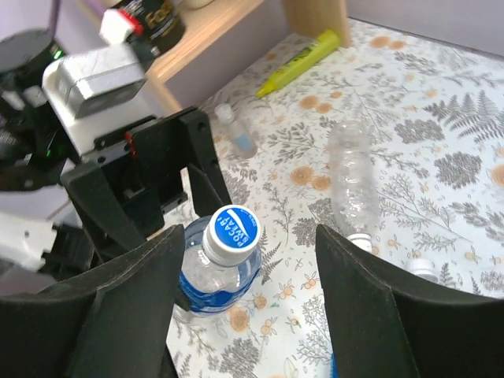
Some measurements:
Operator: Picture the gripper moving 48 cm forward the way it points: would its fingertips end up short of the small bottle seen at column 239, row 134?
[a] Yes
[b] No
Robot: b
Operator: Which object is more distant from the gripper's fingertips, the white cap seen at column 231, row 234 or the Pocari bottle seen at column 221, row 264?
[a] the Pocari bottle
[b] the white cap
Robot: a
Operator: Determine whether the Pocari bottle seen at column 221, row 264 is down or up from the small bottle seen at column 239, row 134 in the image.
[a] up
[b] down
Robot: b
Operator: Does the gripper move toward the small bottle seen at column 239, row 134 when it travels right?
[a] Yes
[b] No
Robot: b
